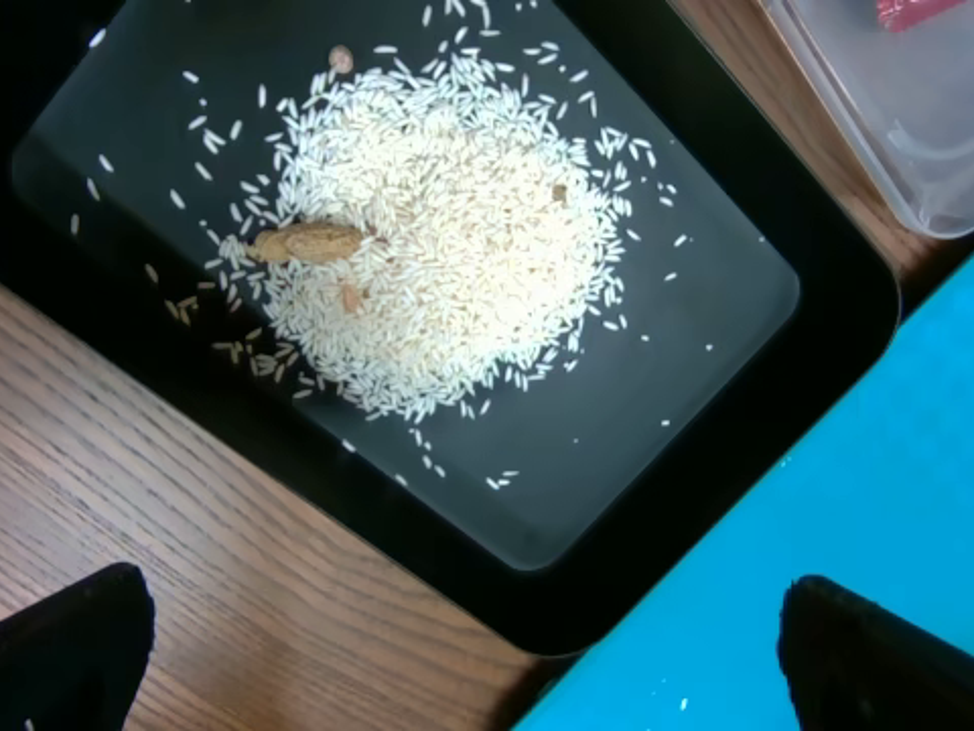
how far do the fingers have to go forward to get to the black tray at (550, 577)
That'd be 13.7 centimetres.
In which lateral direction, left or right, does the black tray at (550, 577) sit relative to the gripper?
Easy: right.
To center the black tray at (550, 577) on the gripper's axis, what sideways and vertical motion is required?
You'd move 3.5 centimetres right and 12.7 centimetres down.
